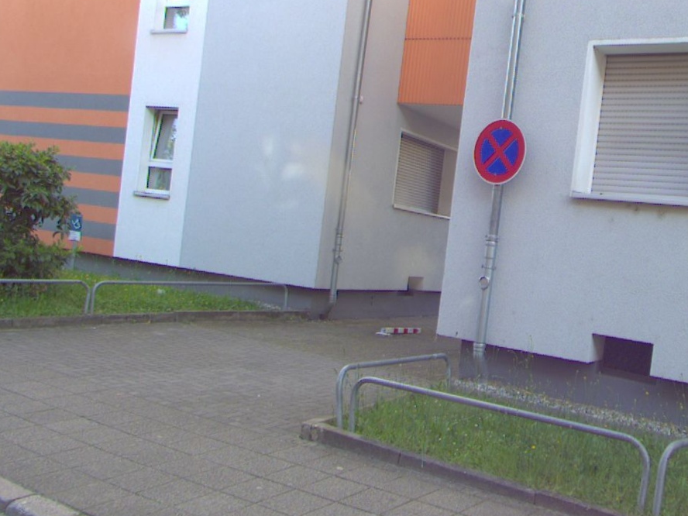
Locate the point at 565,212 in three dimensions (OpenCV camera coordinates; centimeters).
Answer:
(200, -40, 672)

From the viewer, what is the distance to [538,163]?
688 centimetres

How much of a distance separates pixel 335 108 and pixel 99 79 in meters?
5.45

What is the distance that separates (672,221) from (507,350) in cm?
204

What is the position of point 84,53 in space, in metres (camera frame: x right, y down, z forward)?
(-4.67, -3.65, 15.68)

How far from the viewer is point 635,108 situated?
260 inches

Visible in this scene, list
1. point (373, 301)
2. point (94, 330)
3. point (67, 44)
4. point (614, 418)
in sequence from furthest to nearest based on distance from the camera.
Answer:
point (67, 44) → point (373, 301) → point (94, 330) → point (614, 418)

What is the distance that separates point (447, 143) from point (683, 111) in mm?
8727

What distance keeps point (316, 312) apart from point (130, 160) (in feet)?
15.5

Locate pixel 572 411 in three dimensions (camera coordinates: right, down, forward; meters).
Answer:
(1.99, 1.30, 6.41)

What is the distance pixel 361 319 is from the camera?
44.0 feet

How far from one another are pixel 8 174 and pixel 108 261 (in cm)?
546

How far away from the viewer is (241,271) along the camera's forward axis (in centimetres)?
1313

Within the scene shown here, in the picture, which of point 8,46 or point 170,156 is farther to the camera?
point 8,46

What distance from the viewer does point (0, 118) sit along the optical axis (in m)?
17.1

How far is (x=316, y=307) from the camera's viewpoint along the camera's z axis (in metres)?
12.5

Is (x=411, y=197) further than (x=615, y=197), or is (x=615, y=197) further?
(x=411, y=197)

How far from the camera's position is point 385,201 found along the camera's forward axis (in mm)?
13398

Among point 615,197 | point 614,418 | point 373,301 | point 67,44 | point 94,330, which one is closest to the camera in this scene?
point 614,418

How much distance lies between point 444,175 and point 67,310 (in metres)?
7.81

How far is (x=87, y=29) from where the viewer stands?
15656 mm

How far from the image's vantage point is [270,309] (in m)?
12.2
